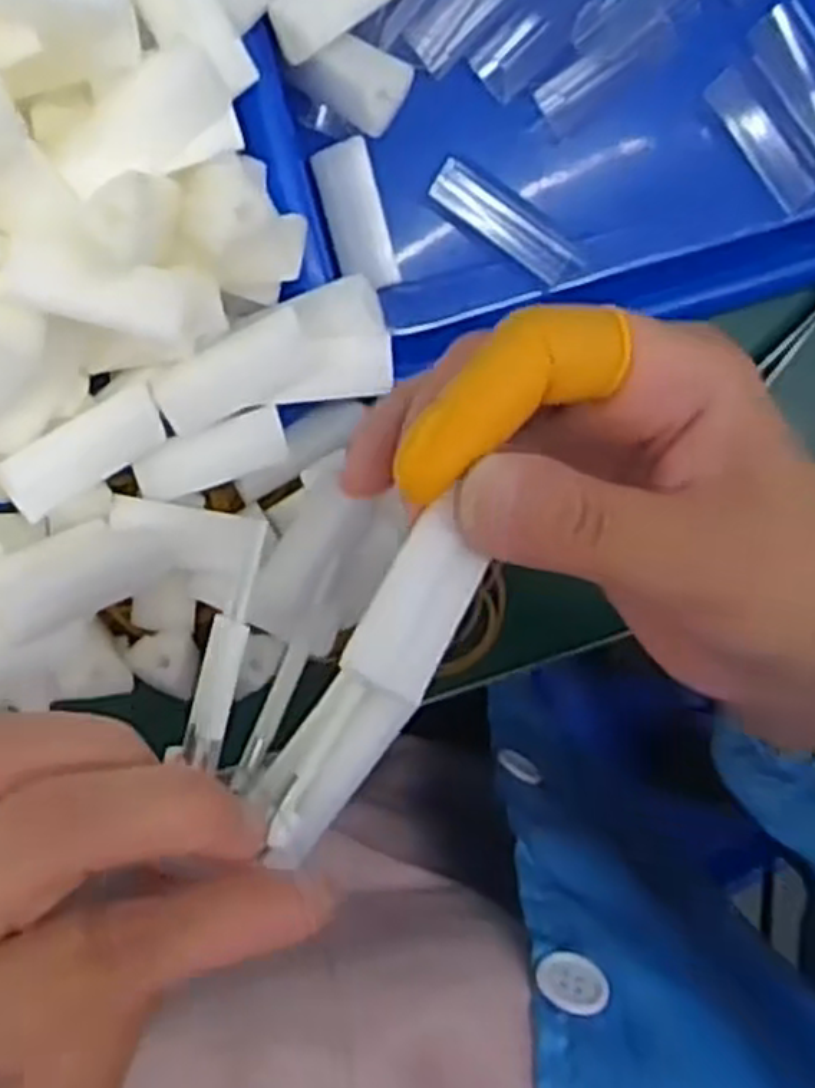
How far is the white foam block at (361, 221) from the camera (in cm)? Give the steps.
Opposite edges: (338, 142), (376, 288)
Real size: about 4.8 cm
Size in the image = sqrt((376 - 338)^2 + (288 - 142)^2) = 151 px
Focal length: about 1030 px
Depth = focal length * real size / size in the image = 1030 * 4.8 / 151 = 32.7 cm
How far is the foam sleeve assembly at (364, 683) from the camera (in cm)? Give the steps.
Opposite edges: (462, 542), (266, 860)
Real size: about 7.7 cm
Size in the image = sqrt((462 - 266)^2 + (860 - 542)^2) = 374 px
Depth = focal length * real size / size in the image = 1030 * 7.7 / 374 = 21.2 cm
